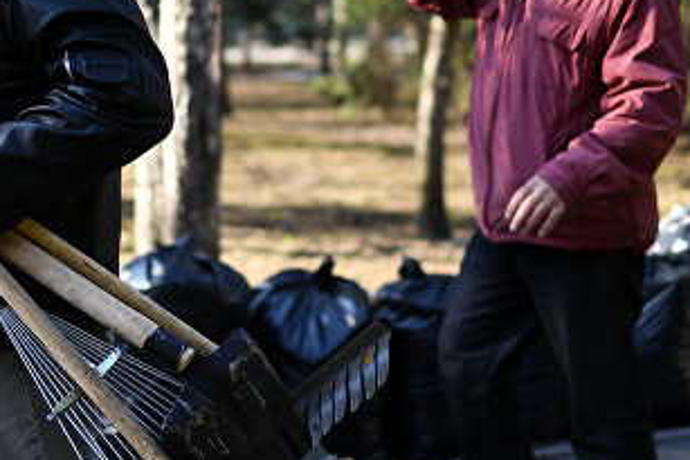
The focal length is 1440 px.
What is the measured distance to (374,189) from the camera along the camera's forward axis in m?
14.2

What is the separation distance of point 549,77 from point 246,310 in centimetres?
176

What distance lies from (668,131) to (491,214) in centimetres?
52

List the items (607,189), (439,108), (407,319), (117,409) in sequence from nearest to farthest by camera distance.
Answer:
(117,409)
(607,189)
(407,319)
(439,108)

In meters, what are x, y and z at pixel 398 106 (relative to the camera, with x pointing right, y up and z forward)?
(0.90, 2.07, 24.21)

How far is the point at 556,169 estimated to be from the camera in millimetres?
3628

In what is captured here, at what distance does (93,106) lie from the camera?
2.24 metres

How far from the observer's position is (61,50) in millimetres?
2295

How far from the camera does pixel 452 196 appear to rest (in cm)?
1386

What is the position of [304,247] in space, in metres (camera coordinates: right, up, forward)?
(-0.30, -0.13, 10.48)

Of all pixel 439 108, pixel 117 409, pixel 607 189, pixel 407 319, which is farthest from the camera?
pixel 439 108

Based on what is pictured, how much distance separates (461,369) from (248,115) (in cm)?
2019

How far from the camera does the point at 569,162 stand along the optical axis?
11.9ft

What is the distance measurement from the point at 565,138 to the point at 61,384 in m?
1.88

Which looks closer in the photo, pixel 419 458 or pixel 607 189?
pixel 607 189

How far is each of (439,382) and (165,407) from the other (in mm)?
3060

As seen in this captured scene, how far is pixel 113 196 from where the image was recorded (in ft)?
8.50

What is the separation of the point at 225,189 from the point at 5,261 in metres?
11.7

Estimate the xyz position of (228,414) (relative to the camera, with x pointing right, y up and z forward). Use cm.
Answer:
(-18, -28, 220)

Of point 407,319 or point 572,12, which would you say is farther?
point 407,319

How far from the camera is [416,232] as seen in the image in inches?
441

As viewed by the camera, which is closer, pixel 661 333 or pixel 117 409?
pixel 117 409

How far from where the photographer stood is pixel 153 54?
2.37 metres
